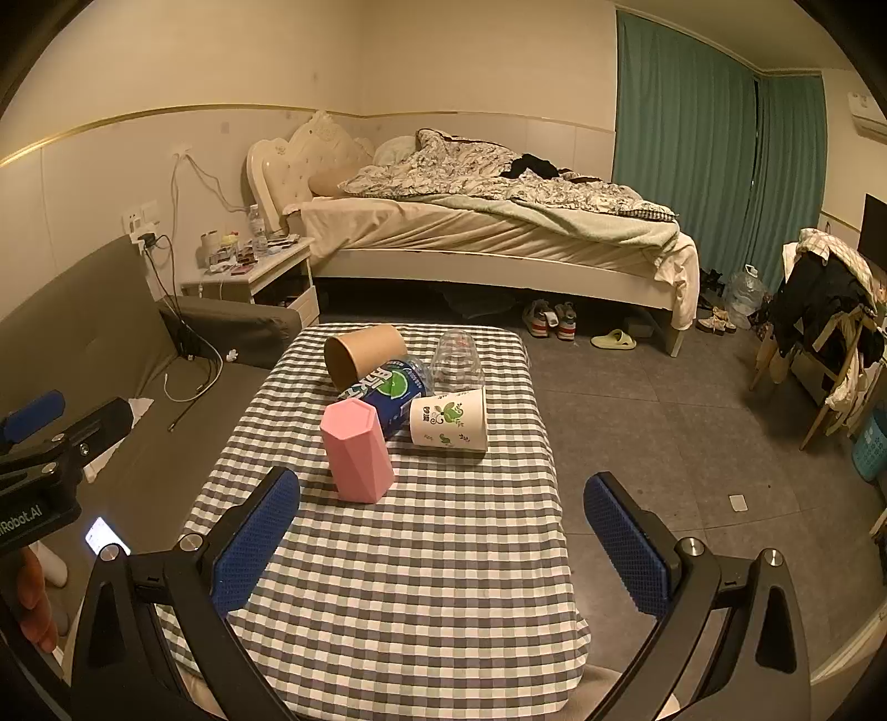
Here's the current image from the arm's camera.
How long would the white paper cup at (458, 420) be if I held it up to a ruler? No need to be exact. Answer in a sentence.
The estimated length of the white paper cup at (458, 420) is 8 cm.
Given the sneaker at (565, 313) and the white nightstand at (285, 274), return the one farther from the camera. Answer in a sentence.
Between the sneaker at (565, 313) and the white nightstand at (285, 274), the greater distance from the camera belongs to the sneaker.
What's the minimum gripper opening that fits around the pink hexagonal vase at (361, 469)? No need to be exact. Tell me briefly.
The pink hexagonal vase at (361, 469) is roughly 5 cm across.
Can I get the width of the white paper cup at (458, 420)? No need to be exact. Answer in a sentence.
For the white paper cup at (458, 420), the width is 6 cm.
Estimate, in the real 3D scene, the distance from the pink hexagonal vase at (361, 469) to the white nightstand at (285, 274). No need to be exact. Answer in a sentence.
The real-world distance between the pink hexagonal vase at (361, 469) and the white nightstand at (285, 274) is approximately 130 cm.
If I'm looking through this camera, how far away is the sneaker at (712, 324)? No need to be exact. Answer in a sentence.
Seen from the camera, the sneaker at (712, 324) lies at a depth of 168 cm.
